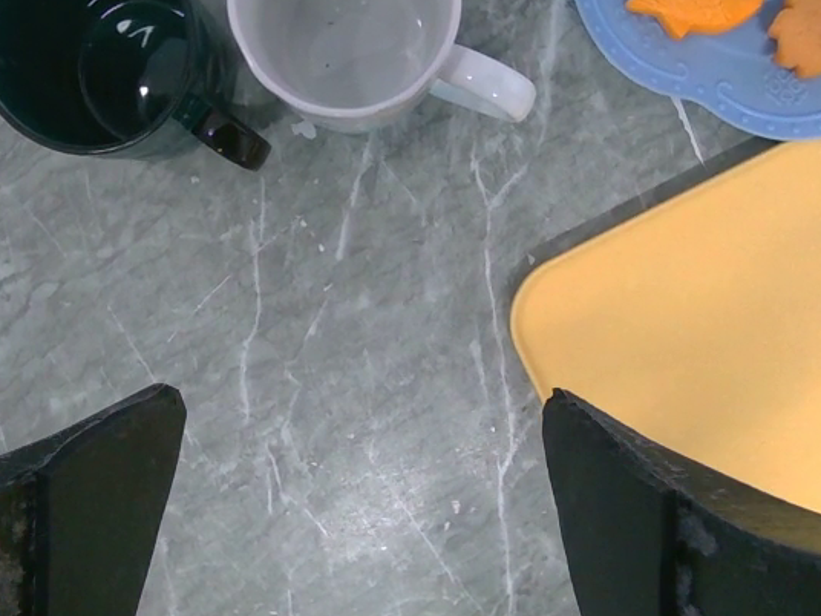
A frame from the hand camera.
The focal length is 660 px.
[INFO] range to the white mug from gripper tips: 10 inches
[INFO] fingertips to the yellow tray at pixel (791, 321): 12 inches
